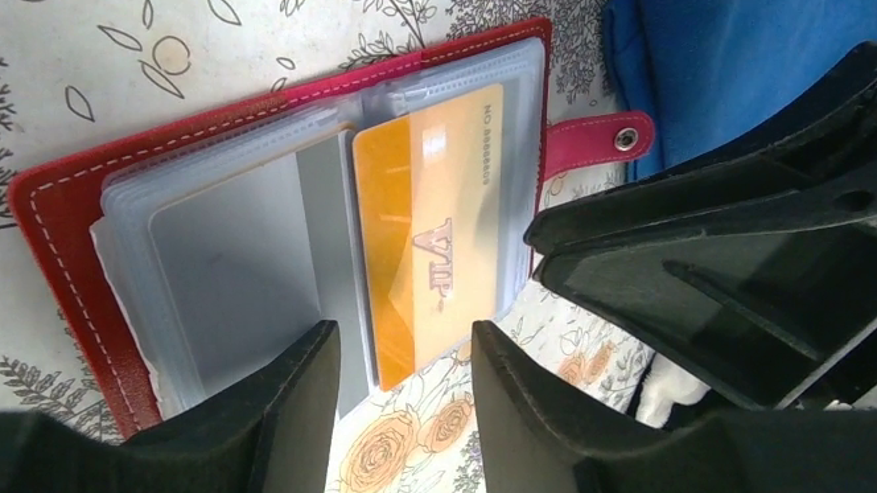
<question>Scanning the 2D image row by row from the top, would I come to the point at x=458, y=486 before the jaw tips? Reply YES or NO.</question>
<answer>NO.</answer>
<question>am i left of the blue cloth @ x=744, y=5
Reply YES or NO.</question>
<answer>YES.</answer>
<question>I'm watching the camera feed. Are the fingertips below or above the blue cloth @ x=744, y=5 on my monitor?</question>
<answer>Below.</answer>
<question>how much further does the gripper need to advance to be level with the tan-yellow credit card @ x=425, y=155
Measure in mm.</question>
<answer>About 35 millimeters.</answer>
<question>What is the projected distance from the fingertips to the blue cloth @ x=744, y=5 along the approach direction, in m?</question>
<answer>About 0.134 meters.</answer>
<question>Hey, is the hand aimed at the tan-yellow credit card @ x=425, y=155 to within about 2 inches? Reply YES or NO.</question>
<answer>YES.</answer>
